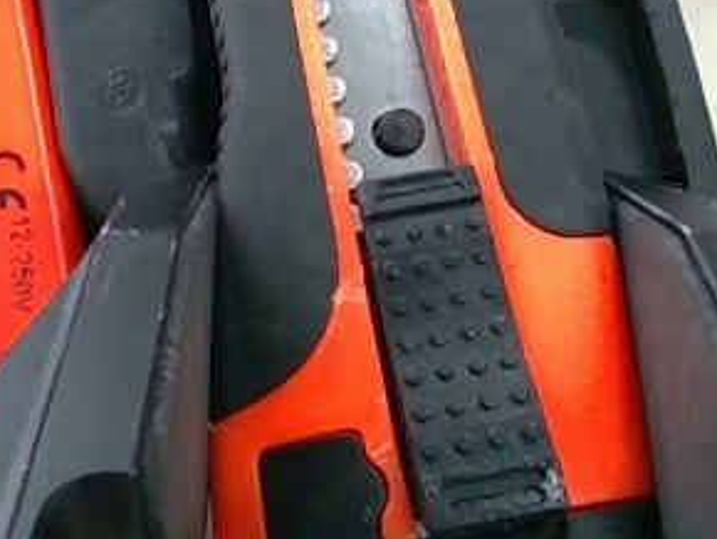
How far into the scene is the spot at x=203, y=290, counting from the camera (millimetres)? 93 millimetres
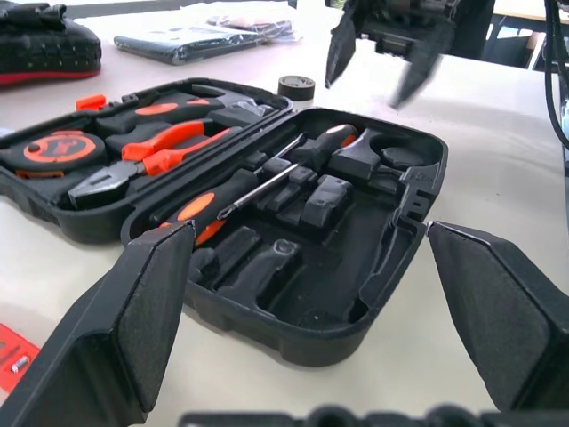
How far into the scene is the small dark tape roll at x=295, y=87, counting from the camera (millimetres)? 443 millimetres
